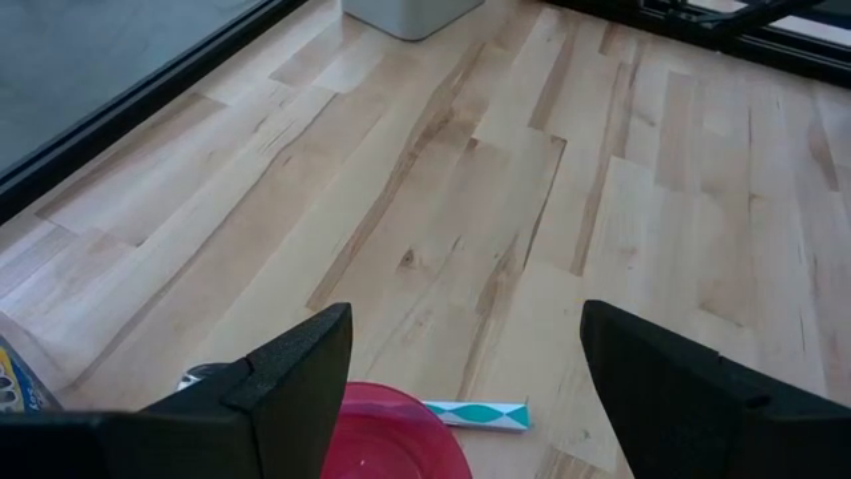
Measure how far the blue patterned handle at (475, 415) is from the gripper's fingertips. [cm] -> roughly 16.6 cm
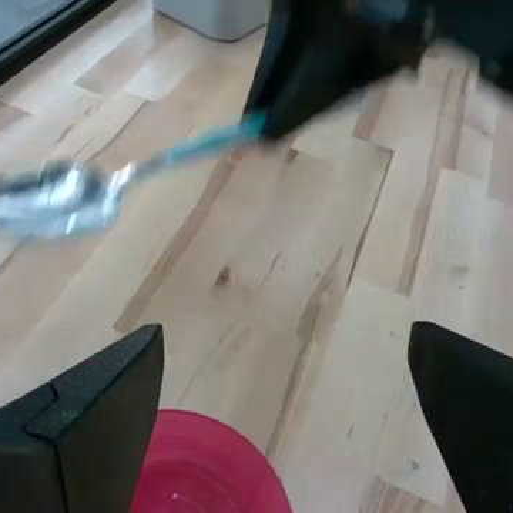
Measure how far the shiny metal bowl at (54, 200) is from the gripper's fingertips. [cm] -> roughly 12.8 cm
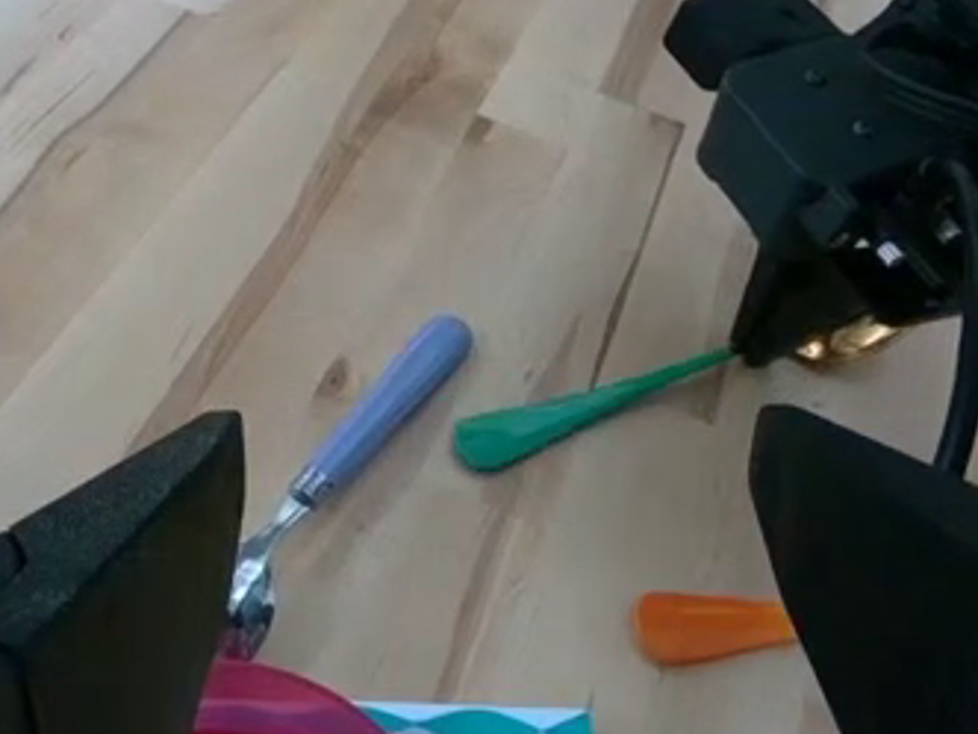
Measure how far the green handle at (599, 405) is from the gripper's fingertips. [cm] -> roughly 22.7 cm
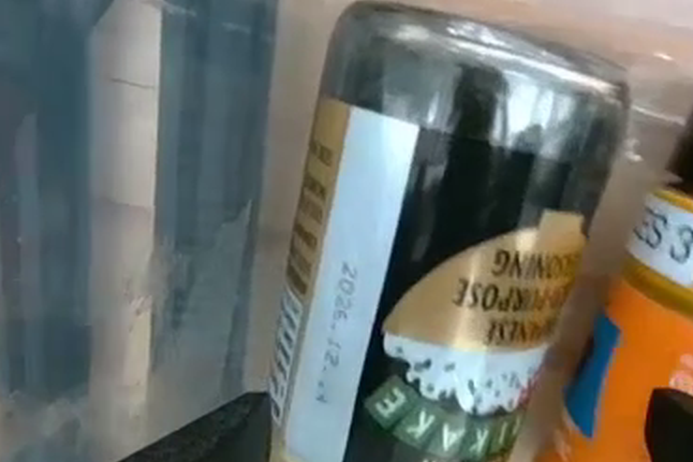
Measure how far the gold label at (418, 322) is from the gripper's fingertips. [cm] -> roughly 1.8 cm
